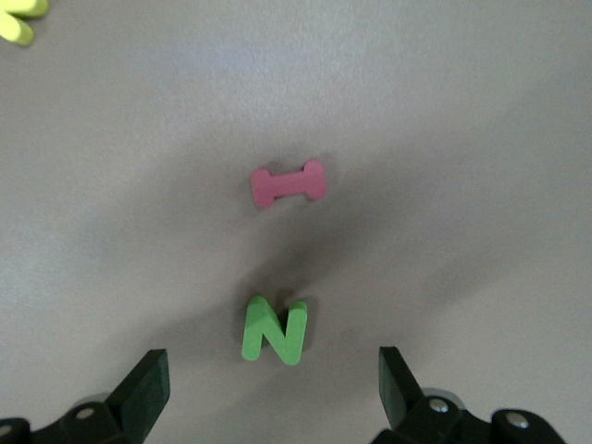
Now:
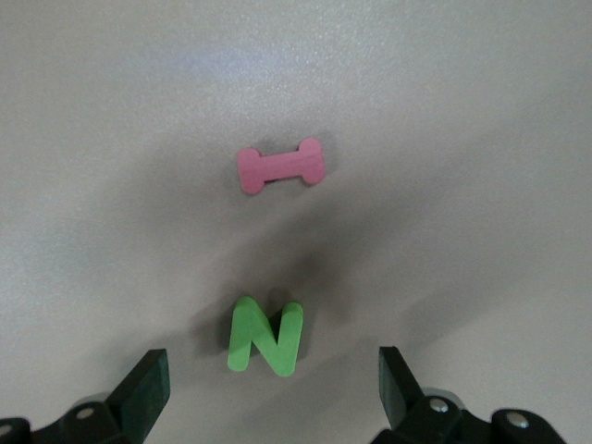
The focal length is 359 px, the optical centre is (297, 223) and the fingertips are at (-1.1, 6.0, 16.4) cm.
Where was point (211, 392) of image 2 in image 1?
[226, 379]
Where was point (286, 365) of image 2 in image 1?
[292, 355]
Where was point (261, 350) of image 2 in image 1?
[271, 342]
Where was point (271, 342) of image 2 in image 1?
[280, 335]
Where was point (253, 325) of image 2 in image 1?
[264, 320]
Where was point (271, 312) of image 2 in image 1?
[279, 309]
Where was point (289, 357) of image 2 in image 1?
[296, 348]
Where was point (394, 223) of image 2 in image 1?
[391, 226]
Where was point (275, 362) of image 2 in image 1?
[283, 352]
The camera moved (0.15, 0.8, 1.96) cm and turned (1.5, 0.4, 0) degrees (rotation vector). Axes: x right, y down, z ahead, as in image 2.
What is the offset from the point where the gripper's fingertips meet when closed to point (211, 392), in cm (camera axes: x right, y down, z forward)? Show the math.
In image 1: (226, 379)
Lens distortion: small
Without the rotation = (226, 379) rotated by (-1.5, -0.4, 0) degrees = (223, 391)
Disparity in x = 223 - 211 = 12 px
Pixels from centre = 223 - 297 = -74 px
Depth = (focal length * move right - pixels from centre * move ahead) / disparity = (359 * 0.15 - (-74) * 1.96) / 12 = (53.85 - (-145.04)) / 12 = 198.89 / 12 = 16.6 cm
Right of the camera = (x - centre x) * depth / focal length = (211 - 297) * 16.6 / 359 = -4.0 cm
Down from the camera = (y - centre y) * depth / focal length = (392 - 223) * 16.6 / 359 = 7.8 cm
From the fingertips = (right, down, depth) - fingertips = (-4.0, 7.8, 16.6) - (-1.1, 6.0, 16.4) = (-2.9, 1.8, 0.2) cm
Would the fingertips close on that exact spot? no
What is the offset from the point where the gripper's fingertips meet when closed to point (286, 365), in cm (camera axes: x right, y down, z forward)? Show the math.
In image 1: (292, 355)
Lens distortion: small
Without the rotation = (292, 355) rotated by (-1.5, -0.4, 0) degrees = (289, 366)
Disparity in x = 289 - 286 = 3 px, too small to triangulate
Depth ≈ 15.4 cm
Right of the camera = (x - centre x) * depth / focal length = (286 - 297) * 15.4 / 359 = -0.5 cm
Down from the camera = (y - centre y) * depth / focal length = (365 - 223) * 15.4 / 359 = 6.1 cm
From the fingertips = (right, down, depth) - fingertips = (-0.5, 6.1, 15.4) - (-1.1, 6.0, 16.4) = (0.6, 0.1, -1.0) cm
Would the fingertips close on that exact spot? yes
